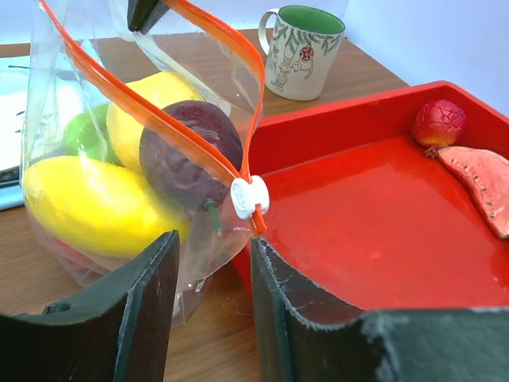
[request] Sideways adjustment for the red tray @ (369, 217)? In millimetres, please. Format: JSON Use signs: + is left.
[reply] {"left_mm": -167}
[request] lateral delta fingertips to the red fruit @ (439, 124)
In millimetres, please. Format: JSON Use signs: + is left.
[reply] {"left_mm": -293}
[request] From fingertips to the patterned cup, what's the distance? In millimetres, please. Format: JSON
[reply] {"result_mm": 418}
